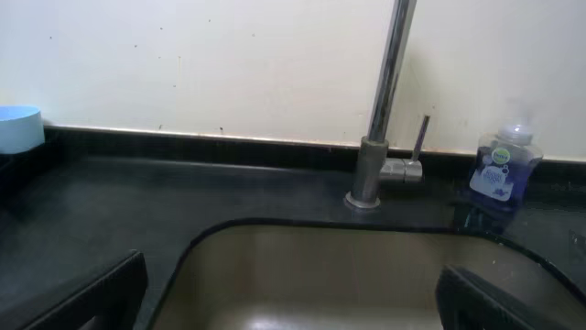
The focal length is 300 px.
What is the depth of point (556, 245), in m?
0.381
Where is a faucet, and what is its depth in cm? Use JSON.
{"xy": [377, 168], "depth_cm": 39.7}
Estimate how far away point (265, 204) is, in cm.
40.9
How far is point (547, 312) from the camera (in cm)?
34.0
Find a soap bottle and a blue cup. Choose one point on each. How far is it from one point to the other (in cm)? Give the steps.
Soap bottle: pixel (509, 157), depth ~ 42.1 cm
Blue cup: pixel (21, 122), depth ~ 40.2 cm
Difference across the image ~ 67.5 cm
Depth difference = 42.1 - 40.2 = 1.9 cm
Total distance = sqrt(difference across the image**2 + depth difference**2) = sqrt(67.5**2 + 1.9**2) = 67.5 cm
